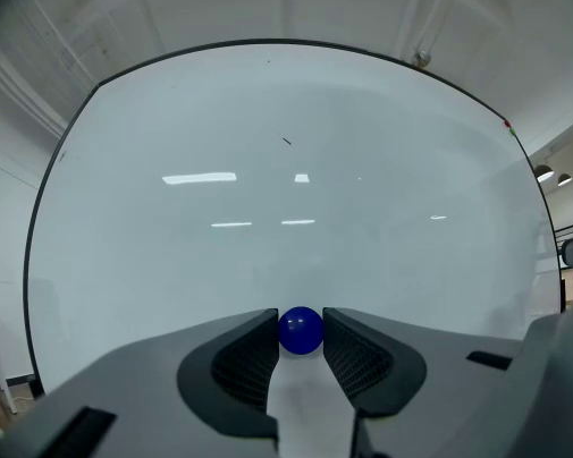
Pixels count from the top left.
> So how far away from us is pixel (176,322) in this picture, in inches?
4.3
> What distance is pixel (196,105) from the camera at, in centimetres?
16.1
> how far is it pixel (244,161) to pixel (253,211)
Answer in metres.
0.048
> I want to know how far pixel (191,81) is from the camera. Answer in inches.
6.8
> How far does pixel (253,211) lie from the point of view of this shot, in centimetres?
13.2
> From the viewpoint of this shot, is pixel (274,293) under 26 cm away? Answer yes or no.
Yes
